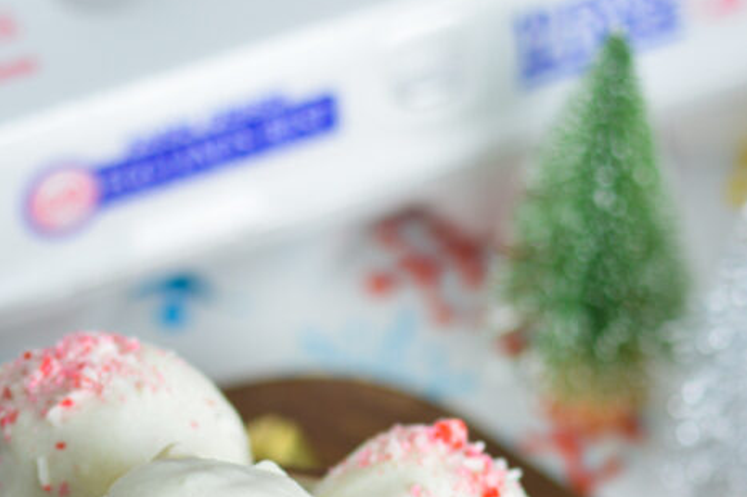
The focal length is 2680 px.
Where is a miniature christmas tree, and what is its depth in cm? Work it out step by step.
Pixel: (598, 245)
Edges: (591, 402), (607, 37)
Span in pixels = √((607 - 591)² + (402 - 37)²) = 365 px
True span ≈ 7.5 cm
Distance = focal length × true span / span in pixels = 2680 × 7.5 / 365 = 55.1 cm
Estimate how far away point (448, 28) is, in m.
0.549
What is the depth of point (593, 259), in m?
0.549
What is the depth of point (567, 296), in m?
0.553
